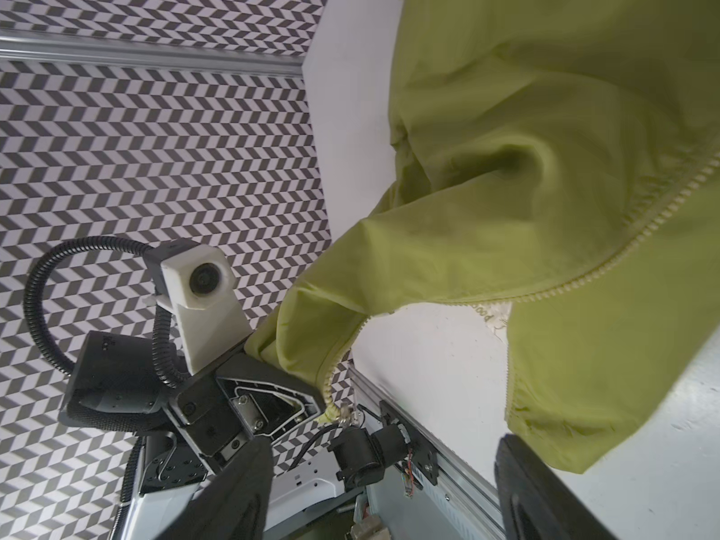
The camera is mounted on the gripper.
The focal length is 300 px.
depth of point (x=260, y=111)
(in inches) Just the number. -> 29.3
At what distance from the camera does point (x=227, y=495) appear in inches? Just the number. -> 2.8
What depth would a depth sensor at the camera report for point (x=285, y=179) in inches? Just the number. -> 31.0
What depth does the camera see point (x=59, y=236) at in inches? Just the number. -> 24.1
What is the distance between the camera and point (x=290, y=184) in inches? Just the number. -> 31.3
how far point (x=59, y=236) from point (x=260, y=111)
(in inches) Just the number. -> 19.0
How far is point (x=128, y=21) from me, looking through this camera in inches? Just the number. -> 22.2
